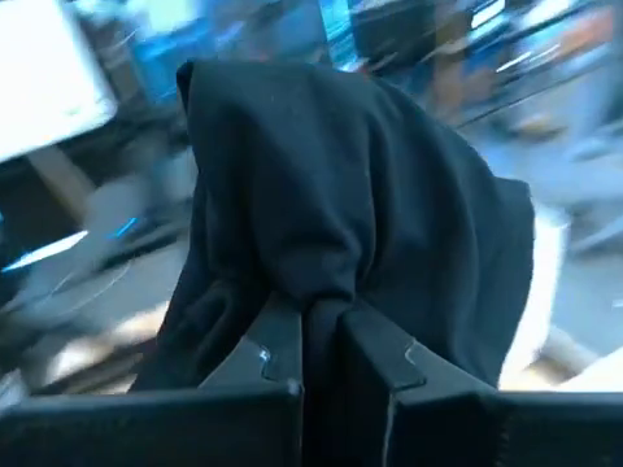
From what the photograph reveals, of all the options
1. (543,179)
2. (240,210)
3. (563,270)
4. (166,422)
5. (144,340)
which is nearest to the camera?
(166,422)

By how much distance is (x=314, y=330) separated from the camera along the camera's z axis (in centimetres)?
8.2

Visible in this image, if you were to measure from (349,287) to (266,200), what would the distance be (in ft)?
0.10

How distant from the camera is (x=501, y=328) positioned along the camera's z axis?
5.85 inches

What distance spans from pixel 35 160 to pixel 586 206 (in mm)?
3501

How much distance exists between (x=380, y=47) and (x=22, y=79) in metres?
2.38

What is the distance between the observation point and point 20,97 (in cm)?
277.6

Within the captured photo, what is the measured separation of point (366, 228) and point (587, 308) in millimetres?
1897

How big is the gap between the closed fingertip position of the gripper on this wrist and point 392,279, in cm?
2.5

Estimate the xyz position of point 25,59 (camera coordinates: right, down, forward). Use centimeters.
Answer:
(-191.7, -116.9, 270.5)

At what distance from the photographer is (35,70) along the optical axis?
274.8cm

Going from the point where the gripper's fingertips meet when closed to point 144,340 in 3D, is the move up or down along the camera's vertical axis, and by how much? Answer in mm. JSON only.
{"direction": "down", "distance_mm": 177}

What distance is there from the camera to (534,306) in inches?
19.81

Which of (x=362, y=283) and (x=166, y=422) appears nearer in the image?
(x=166, y=422)

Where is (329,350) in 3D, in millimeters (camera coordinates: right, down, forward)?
(4, 26, 93)

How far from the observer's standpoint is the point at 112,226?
3.935ft

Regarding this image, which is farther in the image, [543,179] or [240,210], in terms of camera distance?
[543,179]

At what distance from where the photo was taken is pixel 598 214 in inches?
83.21

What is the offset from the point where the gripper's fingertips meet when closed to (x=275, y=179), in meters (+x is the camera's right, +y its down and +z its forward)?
(-0.014, -0.033, 0.002)

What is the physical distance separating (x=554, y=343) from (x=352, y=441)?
60.1cm

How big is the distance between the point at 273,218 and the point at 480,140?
128.57 inches

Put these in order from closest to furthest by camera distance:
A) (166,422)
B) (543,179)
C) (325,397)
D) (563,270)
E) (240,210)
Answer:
(166,422)
(325,397)
(240,210)
(563,270)
(543,179)

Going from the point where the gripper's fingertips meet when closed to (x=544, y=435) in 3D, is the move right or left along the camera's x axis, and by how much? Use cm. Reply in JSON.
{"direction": "right", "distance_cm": 1.7}

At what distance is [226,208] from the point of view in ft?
0.38

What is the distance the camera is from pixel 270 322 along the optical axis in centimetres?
8.5

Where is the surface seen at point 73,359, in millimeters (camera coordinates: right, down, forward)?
(-470, 249, 802)

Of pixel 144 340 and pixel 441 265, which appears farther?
pixel 144 340
